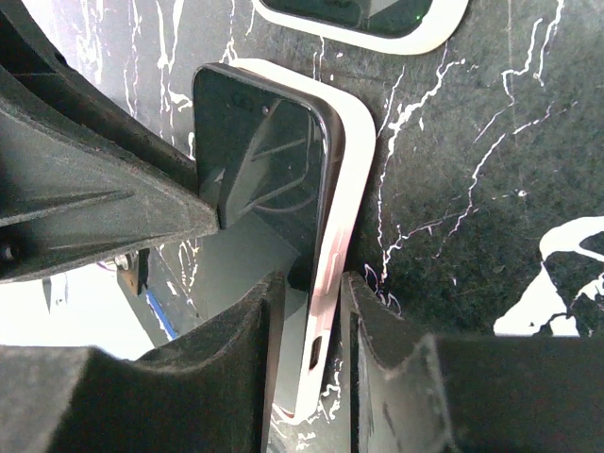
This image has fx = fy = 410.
the point at 571,70 camera distance - 3.2 in
the point at 130,92 distance to camera - 10.5 in
farthest of the point at 453,109 and the point at 276,107 - the point at 276,107
